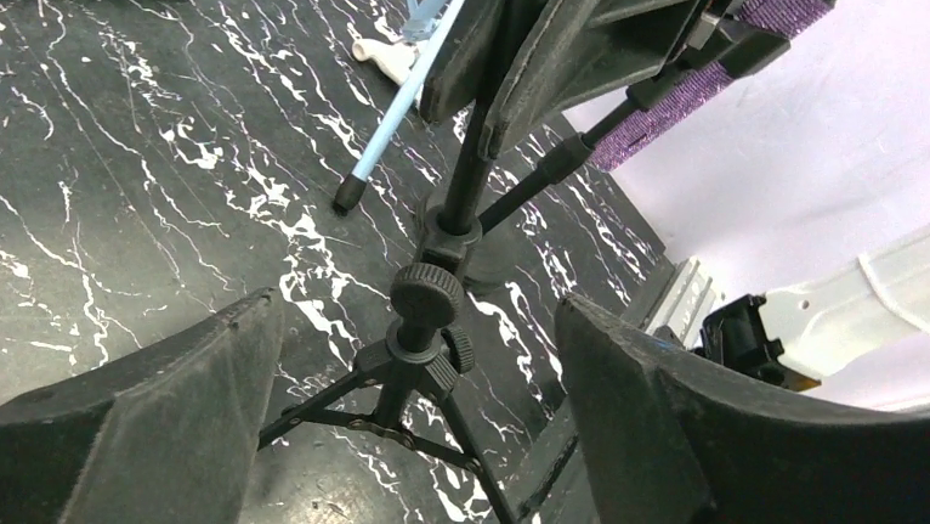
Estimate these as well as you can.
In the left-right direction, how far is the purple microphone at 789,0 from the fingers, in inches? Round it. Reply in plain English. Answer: Relative to the jaws, the side-to-side position of the purple microphone at 789,0 is 8in right.
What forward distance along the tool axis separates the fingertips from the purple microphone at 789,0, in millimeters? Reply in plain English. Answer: The along-axis distance from the fingertips to the purple microphone at 789,0 works out to 217mm.
